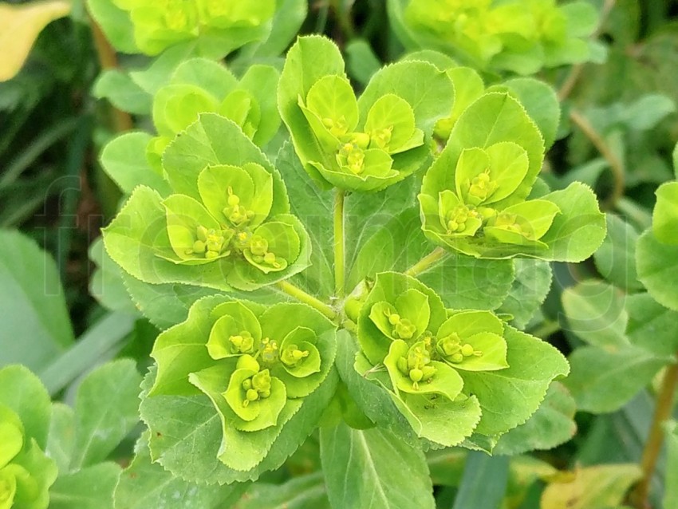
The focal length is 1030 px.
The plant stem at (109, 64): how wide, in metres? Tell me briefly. Probably around 0.003 m.
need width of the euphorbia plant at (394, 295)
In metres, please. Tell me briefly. About 0.053 m across.
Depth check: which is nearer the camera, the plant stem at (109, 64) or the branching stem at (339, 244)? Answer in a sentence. That's the branching stem.
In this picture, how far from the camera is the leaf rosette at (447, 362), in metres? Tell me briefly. Roughly 0.117 m.
